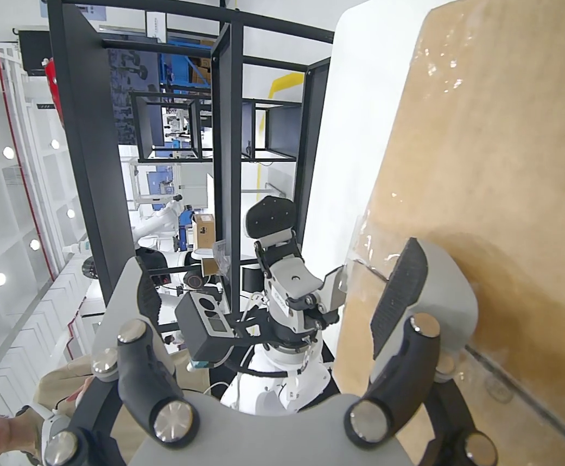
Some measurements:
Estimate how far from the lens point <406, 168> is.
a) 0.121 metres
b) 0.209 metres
a

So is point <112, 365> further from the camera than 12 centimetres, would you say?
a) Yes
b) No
b

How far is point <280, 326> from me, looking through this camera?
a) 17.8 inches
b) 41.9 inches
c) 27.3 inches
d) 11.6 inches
d

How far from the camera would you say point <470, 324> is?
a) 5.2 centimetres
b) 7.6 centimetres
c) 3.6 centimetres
b

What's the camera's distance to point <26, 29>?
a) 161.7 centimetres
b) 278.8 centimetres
b

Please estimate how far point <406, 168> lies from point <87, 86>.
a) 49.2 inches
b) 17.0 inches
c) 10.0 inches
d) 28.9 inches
d

